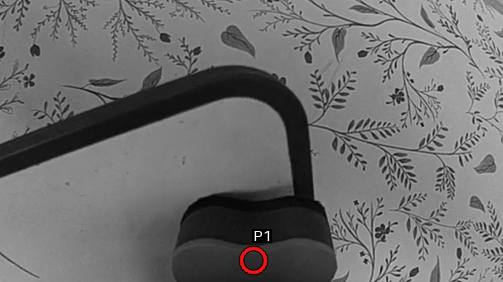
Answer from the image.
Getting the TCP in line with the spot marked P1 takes 0.0 inches left and 1.0 inches up.
